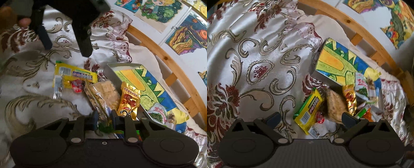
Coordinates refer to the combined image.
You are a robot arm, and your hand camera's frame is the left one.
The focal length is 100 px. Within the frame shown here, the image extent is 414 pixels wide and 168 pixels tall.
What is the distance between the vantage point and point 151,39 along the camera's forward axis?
0.525 meters

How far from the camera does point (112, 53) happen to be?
1.037 ft

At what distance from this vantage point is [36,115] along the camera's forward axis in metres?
0.108

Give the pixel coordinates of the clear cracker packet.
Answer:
(103, 94)

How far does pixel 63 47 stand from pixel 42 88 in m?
0.120

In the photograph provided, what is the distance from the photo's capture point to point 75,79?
0.641 feet

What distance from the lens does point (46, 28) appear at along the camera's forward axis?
0.200m

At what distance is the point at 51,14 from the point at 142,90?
1.338ft

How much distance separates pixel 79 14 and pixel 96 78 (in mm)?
173

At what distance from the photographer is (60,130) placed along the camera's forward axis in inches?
2.52

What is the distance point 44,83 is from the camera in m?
0.150

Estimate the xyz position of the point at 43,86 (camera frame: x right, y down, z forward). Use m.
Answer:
(-0.107, -0.004, 0.146)

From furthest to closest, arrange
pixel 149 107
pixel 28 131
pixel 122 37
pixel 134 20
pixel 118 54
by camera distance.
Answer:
1. pixel 134 20
2. pixel 122 37
3. pixel 118 54
4. pixel 149 107
5. pixel 28 131

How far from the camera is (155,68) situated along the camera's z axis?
1.449 feet

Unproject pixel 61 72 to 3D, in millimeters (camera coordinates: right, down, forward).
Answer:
(-86, -34, 176)

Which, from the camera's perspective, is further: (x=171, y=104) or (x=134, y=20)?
(x=134, y=20)

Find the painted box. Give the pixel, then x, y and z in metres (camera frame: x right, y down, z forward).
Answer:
(142, 83), at (0.158, -0.027, 0.386)

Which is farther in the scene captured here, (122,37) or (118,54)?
(122,37)

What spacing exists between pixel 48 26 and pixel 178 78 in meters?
0.630
